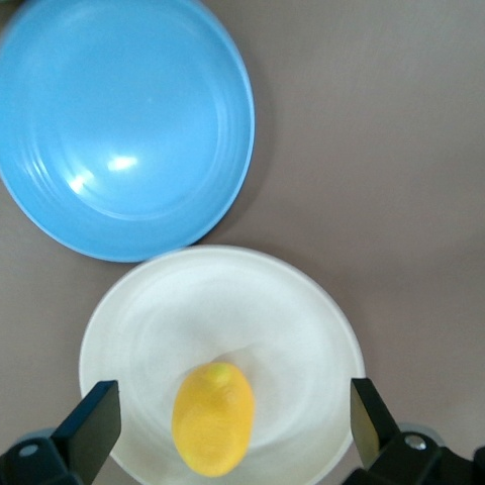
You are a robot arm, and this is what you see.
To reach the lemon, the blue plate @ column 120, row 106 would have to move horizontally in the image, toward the right.
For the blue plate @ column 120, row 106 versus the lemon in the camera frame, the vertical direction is up.
